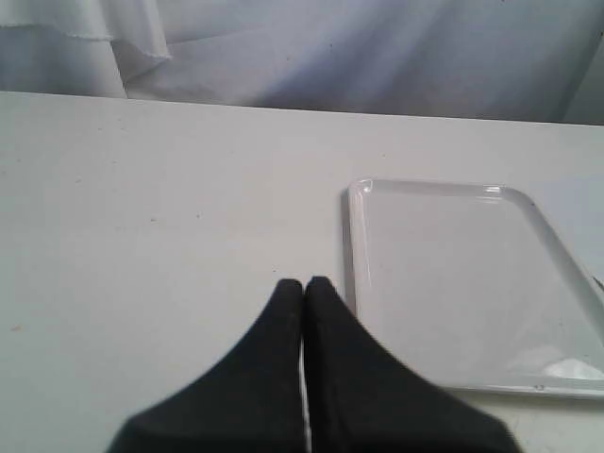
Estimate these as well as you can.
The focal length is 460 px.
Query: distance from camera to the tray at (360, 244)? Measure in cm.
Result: 42.5cm
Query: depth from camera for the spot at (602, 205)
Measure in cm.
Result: 50.7cm
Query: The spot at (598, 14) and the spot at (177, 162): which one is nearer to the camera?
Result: The spot at (177, 162)
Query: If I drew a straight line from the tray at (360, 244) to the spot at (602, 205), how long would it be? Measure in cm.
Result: 28.6cm
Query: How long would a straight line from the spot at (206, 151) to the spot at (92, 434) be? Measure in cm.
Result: 36.0cm
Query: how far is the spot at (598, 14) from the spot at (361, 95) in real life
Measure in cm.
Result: 39.5cm
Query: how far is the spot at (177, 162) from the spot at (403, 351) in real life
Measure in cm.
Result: 33.9cm
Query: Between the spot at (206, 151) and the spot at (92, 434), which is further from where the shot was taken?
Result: The spot at (206, 151)
